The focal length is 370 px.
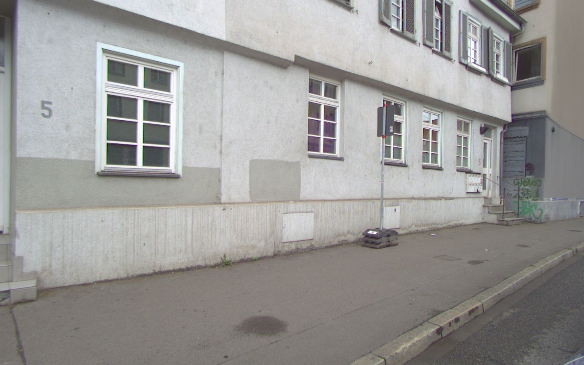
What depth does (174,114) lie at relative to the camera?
5.57m

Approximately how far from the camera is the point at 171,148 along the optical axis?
555 cm

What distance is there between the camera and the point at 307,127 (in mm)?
7314

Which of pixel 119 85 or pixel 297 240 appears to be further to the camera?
pixel 297 240

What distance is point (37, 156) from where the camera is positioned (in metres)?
4.34

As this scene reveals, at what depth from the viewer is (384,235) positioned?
7685 mm

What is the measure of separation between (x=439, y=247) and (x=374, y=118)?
3147 millimetres

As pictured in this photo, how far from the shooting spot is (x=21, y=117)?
167 inches

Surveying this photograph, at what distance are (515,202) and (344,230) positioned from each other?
9.90 m

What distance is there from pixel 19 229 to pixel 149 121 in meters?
2.10

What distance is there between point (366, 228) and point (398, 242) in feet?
2.43

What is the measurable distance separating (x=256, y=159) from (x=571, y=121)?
13896 millimetres

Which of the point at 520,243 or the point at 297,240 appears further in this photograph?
the point at 520,243

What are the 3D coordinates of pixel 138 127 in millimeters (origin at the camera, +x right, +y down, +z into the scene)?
(-2218, -770, 5211)

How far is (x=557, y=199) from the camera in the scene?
13747mm

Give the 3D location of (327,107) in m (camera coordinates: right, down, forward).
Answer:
(0.78, -1.61, 8.21)

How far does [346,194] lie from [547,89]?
1024cm

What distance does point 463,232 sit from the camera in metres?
10.1

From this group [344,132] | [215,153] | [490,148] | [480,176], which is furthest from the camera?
[490,148]

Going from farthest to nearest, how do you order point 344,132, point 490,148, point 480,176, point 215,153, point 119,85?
point 490,148 > point 480,176 > point 344,132 > point 215,153 > point 119,85

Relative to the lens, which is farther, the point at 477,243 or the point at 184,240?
the point at 477,243

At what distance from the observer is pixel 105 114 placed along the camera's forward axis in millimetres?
4919

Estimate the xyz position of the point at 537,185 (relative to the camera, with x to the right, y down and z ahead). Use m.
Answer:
(8.99, 0.12, 13.78)
